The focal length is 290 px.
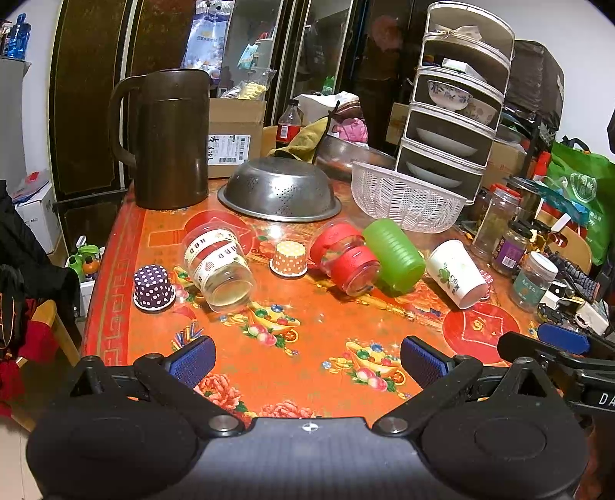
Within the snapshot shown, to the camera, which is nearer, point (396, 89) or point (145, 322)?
point (145, 322)

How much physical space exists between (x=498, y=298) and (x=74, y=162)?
133.2cm

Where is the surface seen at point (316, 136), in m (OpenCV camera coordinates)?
(0.023, -0.338, 0.659)

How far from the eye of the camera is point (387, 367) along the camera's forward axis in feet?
0.858

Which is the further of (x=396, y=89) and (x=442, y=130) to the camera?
(x=396, y=89)

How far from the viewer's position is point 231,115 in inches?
21.86

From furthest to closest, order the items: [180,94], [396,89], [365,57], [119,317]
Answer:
[396,89] → [365,57] → [180,94] → [119,317]

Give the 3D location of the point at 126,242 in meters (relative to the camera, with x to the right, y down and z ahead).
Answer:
(-0.267, -0.045, 0.361)

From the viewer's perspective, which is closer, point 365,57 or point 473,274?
point 473,274

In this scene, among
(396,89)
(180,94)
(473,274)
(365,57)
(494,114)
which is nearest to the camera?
(473,274)

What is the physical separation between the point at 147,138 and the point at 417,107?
0.579m

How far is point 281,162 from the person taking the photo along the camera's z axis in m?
0.555

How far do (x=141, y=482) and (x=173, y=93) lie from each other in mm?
506

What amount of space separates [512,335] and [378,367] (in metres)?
0.146

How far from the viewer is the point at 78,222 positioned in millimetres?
886

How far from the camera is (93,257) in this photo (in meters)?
0.871

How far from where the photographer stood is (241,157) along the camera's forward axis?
2.045 feet

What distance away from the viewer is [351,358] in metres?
0.266

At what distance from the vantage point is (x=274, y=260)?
13.91 inches

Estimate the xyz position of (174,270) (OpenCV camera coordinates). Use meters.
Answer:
(-0.164, -0.002, 0.328)

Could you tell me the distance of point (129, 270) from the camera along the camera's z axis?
31.3 centimetres

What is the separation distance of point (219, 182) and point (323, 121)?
306mm

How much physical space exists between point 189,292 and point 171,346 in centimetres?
7.8
